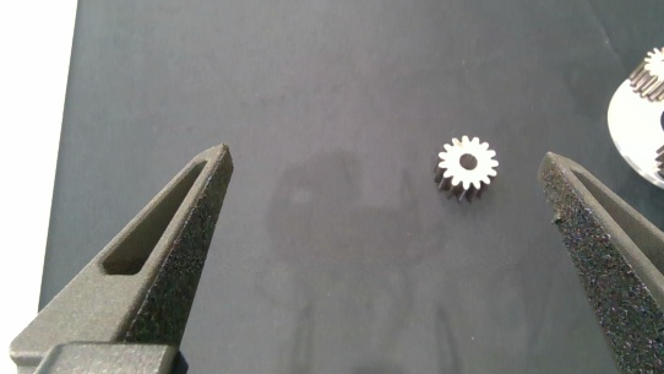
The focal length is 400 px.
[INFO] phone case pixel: Not in frame
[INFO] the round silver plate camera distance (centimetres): 37
